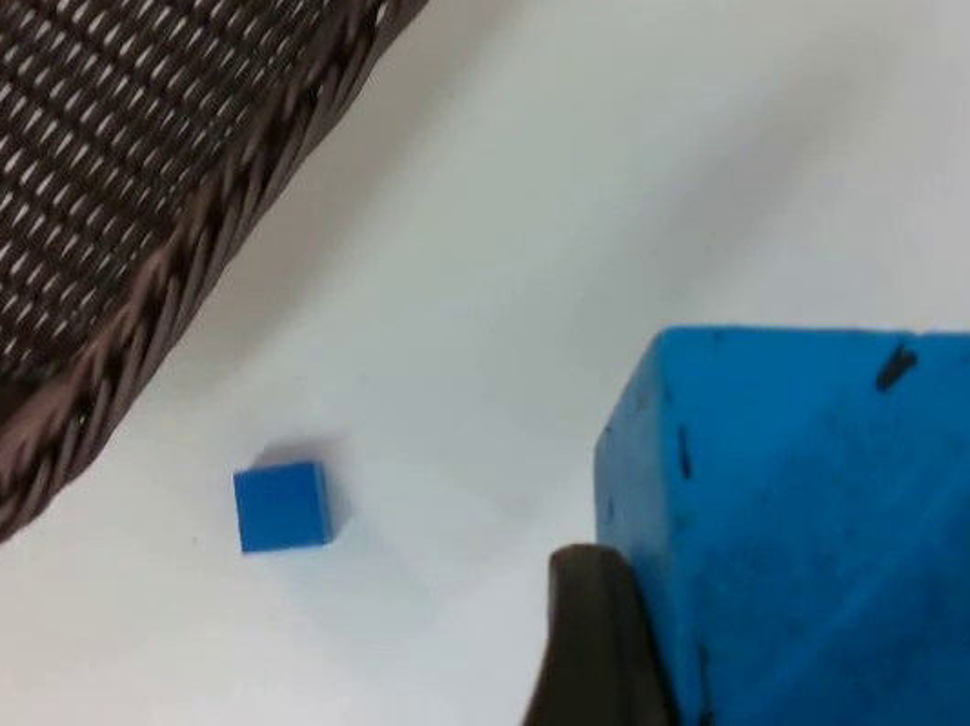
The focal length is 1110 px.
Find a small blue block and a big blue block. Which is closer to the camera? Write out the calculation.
Small blue block: pixel (282, 503), depth ≈ 38.4 cm
Big blue block: pixel (808, 490), depth ≈ 9.3 cm
Comparison: 9.3 < 38.4
Answer: big blue block
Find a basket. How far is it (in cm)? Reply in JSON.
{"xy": [113, 44], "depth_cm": 41.8}
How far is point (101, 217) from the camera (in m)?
0.410
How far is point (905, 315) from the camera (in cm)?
41.4
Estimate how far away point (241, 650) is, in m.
0.403
